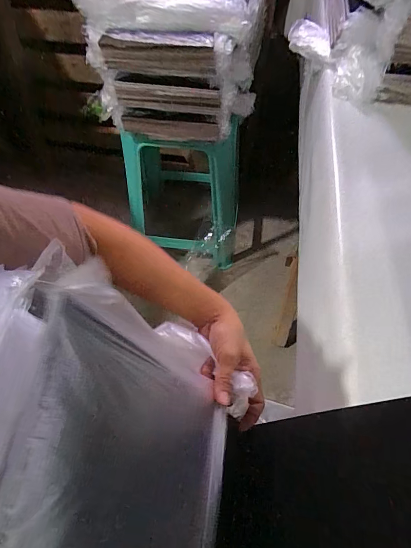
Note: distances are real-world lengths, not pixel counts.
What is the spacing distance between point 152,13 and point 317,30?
33.4 cm

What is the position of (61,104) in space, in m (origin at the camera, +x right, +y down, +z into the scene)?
(-0.578, -0.667, 1.365)

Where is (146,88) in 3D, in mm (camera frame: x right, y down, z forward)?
(-138, -420, 790)

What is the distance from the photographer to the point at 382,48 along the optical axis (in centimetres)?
55.0

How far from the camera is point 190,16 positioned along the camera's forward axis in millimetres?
717

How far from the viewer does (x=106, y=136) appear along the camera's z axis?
143.1 cm

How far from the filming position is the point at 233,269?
4.478 feet

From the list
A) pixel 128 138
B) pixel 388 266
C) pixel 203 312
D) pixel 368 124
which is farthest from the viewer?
pixel 128 138

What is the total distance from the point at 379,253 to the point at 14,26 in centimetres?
134.9

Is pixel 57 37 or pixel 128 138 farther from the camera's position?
pixel 57 37

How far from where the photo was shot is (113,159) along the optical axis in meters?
1.510

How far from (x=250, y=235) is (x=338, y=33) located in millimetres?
892

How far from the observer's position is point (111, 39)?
28.54 inches

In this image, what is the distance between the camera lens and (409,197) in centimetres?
48.5

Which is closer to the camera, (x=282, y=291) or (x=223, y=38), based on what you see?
(x=223, y=38)

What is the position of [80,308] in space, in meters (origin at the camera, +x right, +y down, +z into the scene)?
(-0.074, 0.022, 0.193)

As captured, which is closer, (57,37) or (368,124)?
(368,124)

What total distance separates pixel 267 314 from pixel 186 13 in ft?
2.893

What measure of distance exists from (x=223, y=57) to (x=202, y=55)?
0.044 metres

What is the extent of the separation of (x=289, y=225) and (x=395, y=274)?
100.7 centimetres

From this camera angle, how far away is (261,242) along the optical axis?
1.422 metres

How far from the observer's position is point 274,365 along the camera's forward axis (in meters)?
1.155

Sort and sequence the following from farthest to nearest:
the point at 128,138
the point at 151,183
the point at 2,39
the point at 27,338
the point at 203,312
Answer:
the point at 151,183, the point at 2,39, the point at 128,138, the point at 203,312, the point at 27,338
